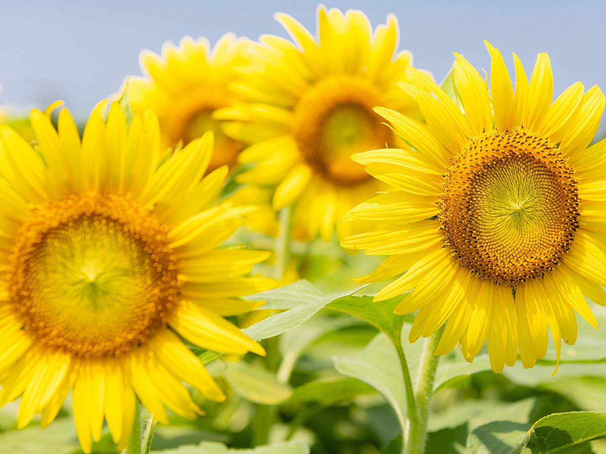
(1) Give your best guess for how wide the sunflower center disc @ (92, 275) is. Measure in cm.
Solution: 7.3cm
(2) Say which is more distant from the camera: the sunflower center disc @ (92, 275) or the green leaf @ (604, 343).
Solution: the green leaf
